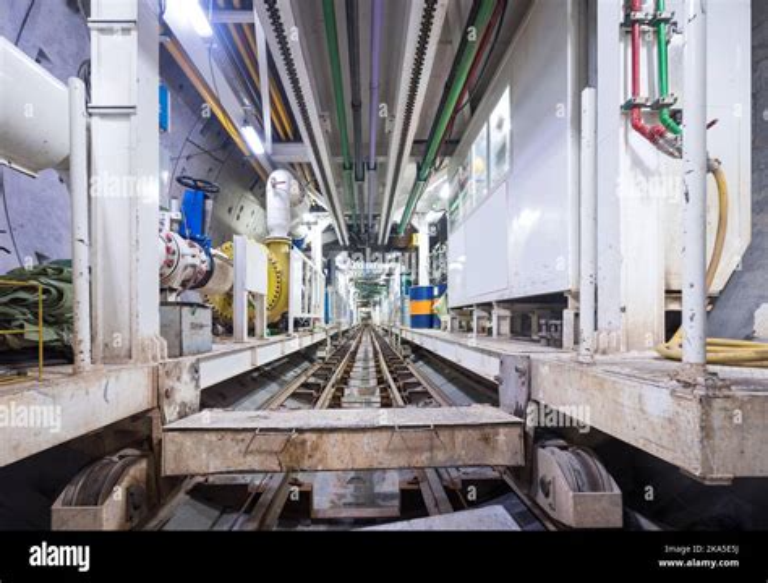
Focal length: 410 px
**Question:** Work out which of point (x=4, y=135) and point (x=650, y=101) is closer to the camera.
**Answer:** point (x=4, y=135)

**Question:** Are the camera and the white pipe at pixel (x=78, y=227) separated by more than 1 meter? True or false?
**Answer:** true

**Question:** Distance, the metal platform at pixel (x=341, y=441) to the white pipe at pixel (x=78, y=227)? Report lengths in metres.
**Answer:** 1.54

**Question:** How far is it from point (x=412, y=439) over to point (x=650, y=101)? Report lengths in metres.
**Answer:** 2.27

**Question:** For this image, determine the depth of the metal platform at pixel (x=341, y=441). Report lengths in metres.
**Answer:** 1.96

